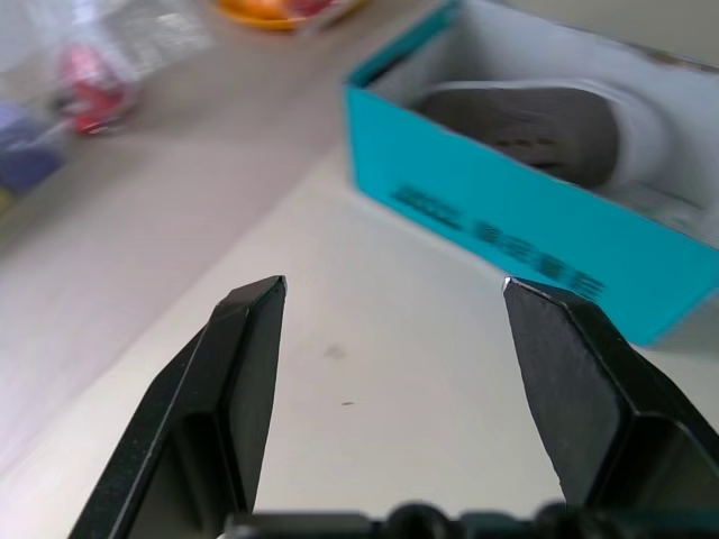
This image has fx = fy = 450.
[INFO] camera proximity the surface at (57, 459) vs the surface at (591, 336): the surface at (591, 336)
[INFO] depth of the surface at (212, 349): 2.7 in
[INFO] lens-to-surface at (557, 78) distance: 12.3 in
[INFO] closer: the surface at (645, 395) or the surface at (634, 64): the surface at (645, 395)
